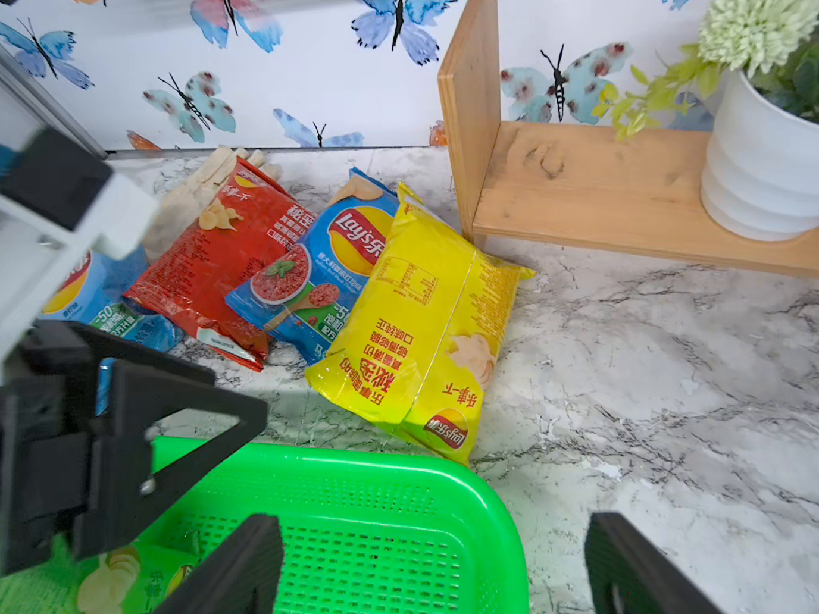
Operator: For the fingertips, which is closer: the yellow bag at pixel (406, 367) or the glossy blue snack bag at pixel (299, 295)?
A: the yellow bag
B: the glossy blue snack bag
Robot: A
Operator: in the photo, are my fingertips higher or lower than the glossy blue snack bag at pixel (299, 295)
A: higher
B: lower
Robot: B
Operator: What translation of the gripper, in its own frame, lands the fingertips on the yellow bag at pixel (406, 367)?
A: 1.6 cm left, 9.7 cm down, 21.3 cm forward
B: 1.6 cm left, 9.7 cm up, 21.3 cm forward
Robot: A
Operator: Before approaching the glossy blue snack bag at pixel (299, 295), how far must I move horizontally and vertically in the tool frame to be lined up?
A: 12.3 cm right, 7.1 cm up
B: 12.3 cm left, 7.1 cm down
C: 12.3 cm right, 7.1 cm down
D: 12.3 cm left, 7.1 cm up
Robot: B
